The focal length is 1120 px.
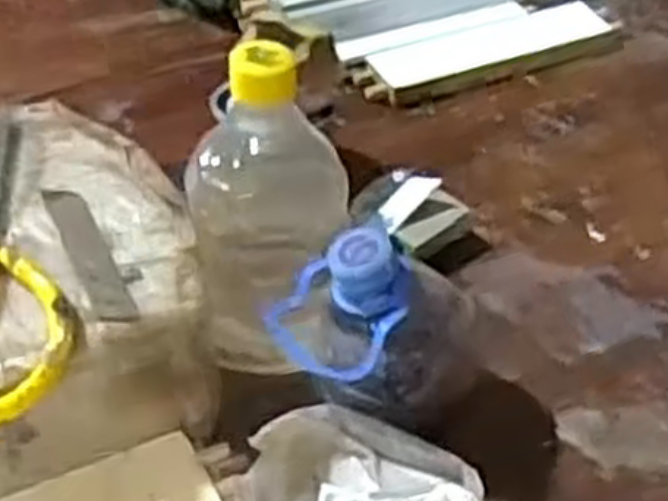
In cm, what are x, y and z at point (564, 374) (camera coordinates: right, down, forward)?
(13.3, 7.1, 62.8)

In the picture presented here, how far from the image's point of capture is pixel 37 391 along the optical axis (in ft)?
1.603

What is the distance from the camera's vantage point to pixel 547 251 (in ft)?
2.320

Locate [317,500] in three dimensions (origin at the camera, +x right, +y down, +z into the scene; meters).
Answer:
(-0.007, 0.115, 0.506)

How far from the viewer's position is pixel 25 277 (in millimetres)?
532

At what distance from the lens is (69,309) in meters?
0.517

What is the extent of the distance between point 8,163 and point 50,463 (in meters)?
0.158

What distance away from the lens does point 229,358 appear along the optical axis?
2.002 ft

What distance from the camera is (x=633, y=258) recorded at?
26.99 inches

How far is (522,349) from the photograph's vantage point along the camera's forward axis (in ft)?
2.120

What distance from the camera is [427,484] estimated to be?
512 millimetres

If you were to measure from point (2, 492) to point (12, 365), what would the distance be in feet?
0.222

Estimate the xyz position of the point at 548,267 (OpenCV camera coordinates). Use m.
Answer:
(0.133, 0.011, 0.681)

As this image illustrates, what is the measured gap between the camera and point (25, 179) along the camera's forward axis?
1.940 ft
